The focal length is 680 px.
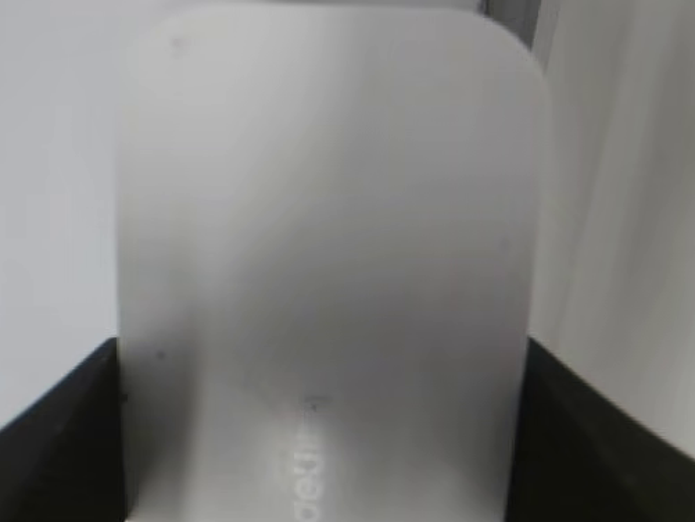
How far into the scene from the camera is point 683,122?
0.601 ft

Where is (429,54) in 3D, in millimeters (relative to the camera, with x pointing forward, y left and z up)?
(90, -11, 27)

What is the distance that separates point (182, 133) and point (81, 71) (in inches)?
4.28

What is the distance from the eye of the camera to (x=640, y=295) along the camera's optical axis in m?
0.20

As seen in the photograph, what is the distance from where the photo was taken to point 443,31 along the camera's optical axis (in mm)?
89

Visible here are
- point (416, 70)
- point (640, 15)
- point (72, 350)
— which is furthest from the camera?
point (72, 350)

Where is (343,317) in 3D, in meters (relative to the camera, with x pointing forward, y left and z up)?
(0.099, 0.001, -0.008)

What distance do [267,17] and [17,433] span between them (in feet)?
0.20

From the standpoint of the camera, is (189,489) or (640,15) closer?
(189,489)

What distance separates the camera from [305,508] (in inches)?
4.21

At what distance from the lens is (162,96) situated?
9.2 cm

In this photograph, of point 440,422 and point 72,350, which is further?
point 72,350

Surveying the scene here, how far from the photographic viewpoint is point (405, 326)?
100mm

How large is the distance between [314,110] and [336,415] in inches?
1.78

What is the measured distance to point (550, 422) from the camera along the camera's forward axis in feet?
0.30

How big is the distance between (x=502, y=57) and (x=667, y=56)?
11.1 centimetres

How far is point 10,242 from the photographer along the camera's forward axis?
19.9 cm

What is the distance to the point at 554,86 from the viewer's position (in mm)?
182

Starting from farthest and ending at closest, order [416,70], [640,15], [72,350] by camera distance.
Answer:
[72,350] > [640,15] > [416,70]

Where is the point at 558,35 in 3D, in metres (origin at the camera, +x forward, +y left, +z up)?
(0.179, -0.055, 0.059)

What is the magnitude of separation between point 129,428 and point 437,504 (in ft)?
0.16

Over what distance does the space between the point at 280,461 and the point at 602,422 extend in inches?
1.83

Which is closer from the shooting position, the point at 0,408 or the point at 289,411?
the point at 289,411
